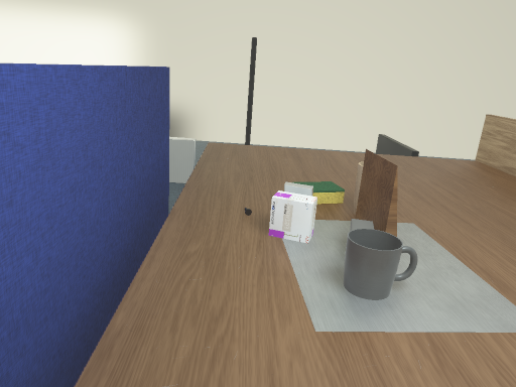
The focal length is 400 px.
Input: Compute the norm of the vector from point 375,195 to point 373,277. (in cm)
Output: 23 cm
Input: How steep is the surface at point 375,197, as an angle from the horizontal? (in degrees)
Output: 90°
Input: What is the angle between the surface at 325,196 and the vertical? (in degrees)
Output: 1°
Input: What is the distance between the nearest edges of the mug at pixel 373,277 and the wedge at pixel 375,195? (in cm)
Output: 9 cm
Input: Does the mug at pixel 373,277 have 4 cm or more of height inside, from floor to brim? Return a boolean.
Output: true
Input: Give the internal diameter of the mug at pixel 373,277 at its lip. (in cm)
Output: 7 cm
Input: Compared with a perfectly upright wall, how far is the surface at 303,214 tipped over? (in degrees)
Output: 0°
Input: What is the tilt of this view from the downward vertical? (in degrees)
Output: 73°
